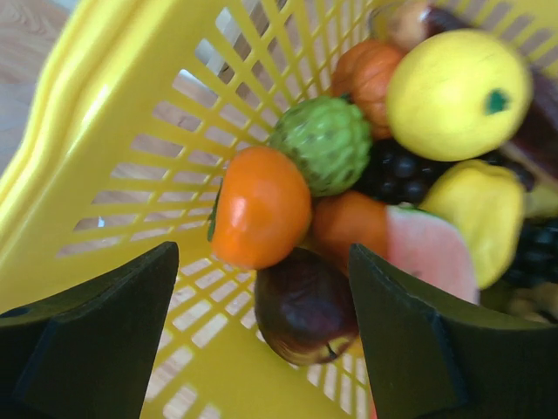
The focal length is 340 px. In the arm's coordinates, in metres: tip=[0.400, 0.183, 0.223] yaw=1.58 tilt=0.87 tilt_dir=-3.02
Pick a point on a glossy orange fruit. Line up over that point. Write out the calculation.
Glossy orange fruit: at (264, 204)
Where the gripper would land: (279, 239)
Offset right in the image ≈ -0.007 m
Offset up in the image ≈ 0.021 m
Image right, in the arm's axes = (cos(yaw), sin(yaw)) = (cos(1.58), sin(1.58)) = (-0.009, 1.000)
Image up, in the arm's axes = (-sin(yaw), cos(yaw)) = (-1.000, -0.009)
Move = offset right * image right + offset up * image up = -0.007 * (-0.009, 1.000) + 0.021 * (-1.000, -0.009) = (-0.021, -0.007) m
New position = tip + move = (0.400, 0.183) + (-0.021, -0.007) = (0.379, 0.176) m
Distance to move = sqrt((-0.021)^2 + (-0.007)^2) = 0.022 m
Lined up already (within 0.02 m)? 0.022 >= 0.02, so no
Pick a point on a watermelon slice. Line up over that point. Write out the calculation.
Watermelon slice: at (427, 248)
Where the gripper would land: (279, 239)
Offset right in the image ≈ 0.084 m
Offset up in the image ≈ -0.004 m
Image right, in the arm's axes = (cos(yaw), sin(yaw)) = (cos(1.58), sin(1.58)) = (-0.009, 1.000)
Image up, in the arm's axes = (-sin(yaw), cos(yaw)) = (-1.000, -0.009)
Move = offset right * image right + offset up * image up = 0.084 * (-0.009, 1.000) + (-0.004) * (-1.000, -0.009) = (0.003, 0.084) m
New position = tip + move = (0.400, 0.183) + (0.003, 0.084) = (0.403, 0.267) m
Distance to move = sqrt(0.003^2 + 0.084^2) = 0.084 m
Lined up already (within 0.02 m)? 0.084 >= 0.02, so no
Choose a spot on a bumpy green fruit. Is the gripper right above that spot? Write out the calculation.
Bumpy green fruit: at (323, 133)
Where the gripper would land: (279, 239)
Offset right in the image ≈ 0.027 m
Offset up in the image ≈ 0.070 m
Image right, in the arm's axes = (cos(yaw), sin(yaw)) = (cos(1.58), sin(1.58)) = (-0.009, 1.000)
Image up, in the arm's axes = (-sin(yaw), cos(yaw)) = (-1.000, -0.009)
Move = offset right * image right + offset up * image up = 0.027 * (-0.009, 1.000) + 0.070 * (-1.000, -0.009) = (-0.070, 0.026) m
New position = tip + move = (0.400, 0.183) + (-0.070, 0.026) = (0.330, 0.209) m
Distance to move = sqrt((-0.070)^2 + 0.026^2) = 0.075 m
Lined up (within 0.02 m)? 0.075 >= 0.02, so no
